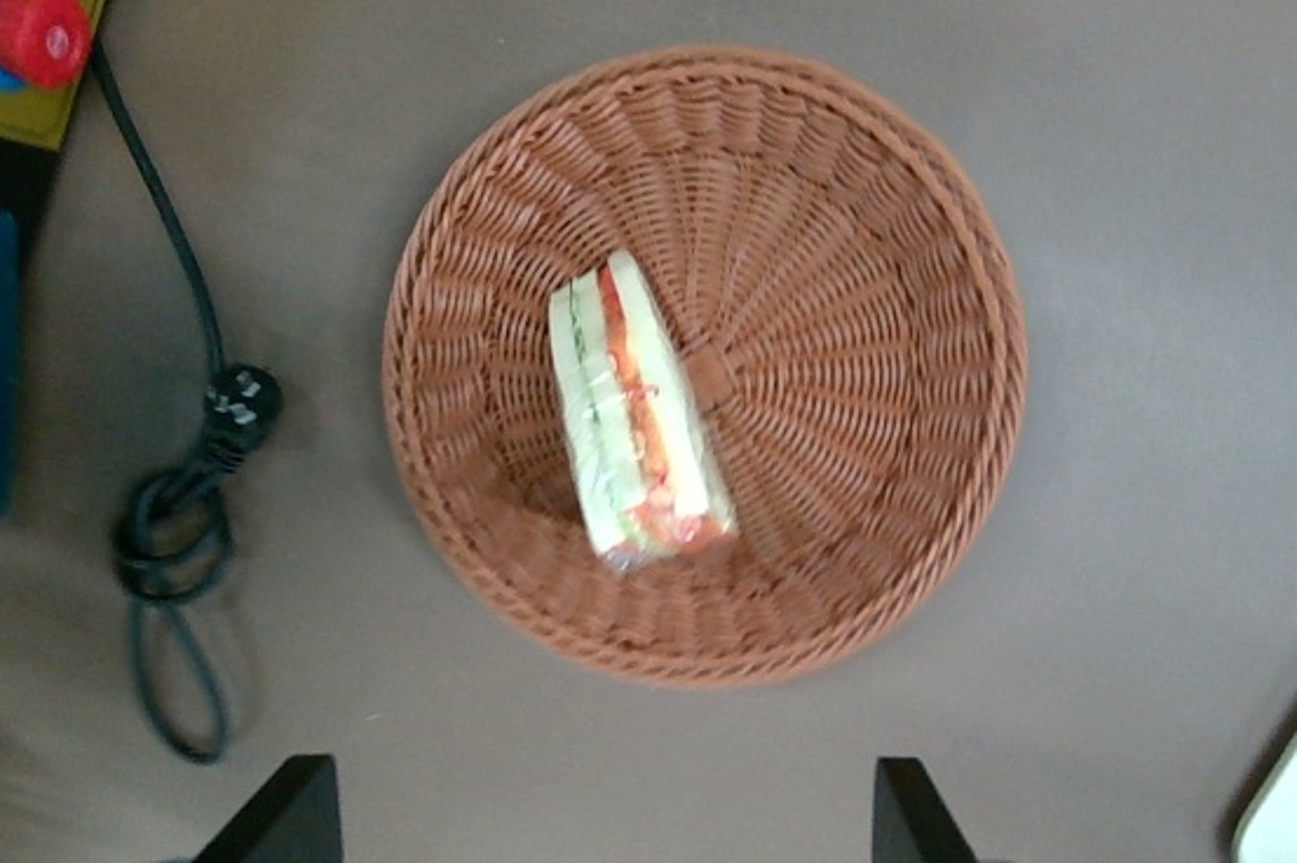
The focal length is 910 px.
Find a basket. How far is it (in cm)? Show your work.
Position in the image: (913, 327)
Opposite edges: (383, 365), (1026, 365)
Apparent size = 1026 - 383 = 643 px
True size ≈ 29.5 cm
Distance = focal length * true size / apparent size = 910 * 29.5 / 643 = 41.7 cm
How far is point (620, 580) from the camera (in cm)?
47.5
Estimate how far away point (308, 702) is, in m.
0.513
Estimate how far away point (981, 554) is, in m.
0.486
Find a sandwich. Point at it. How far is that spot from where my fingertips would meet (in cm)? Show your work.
Where the fingertips would meet: at (614, 770), depth ≈ 16.3 cm
Sandwich: at (639, 409), depth ≈ 38.2 cm
Forward = object depth - fingertip depth = 38.2 - 16.3 = 21.9 cm
Right of the fingertips ≈ -0.6 cm
Down from the fingertips ≈ -8.2 cm
Straight-line distance = sqrt(forward^2 + right^2 + down^2) = sqrt(21.9^2 + (-0.6)^2 + (-8.2)^2) = 23.4 cm
